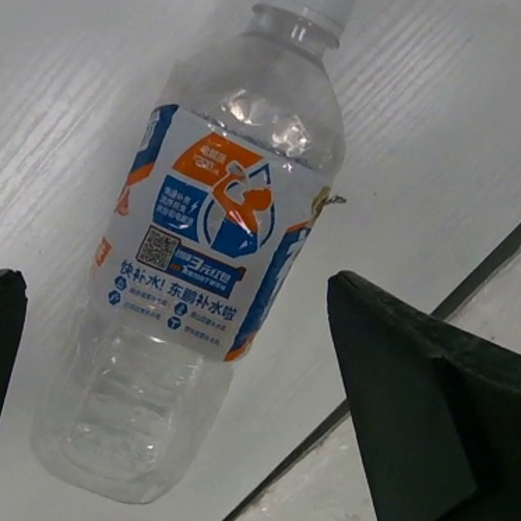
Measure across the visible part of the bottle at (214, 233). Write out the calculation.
True size ≈ 6.1 cm
Endpoints: (120, 193), (289, 266)
Size in pixels = sqrt((289 - 120)^2 + (266 - 193)^2) = 184 px
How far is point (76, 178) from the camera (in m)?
0.231
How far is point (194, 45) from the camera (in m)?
0.221
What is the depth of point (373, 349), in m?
0.110
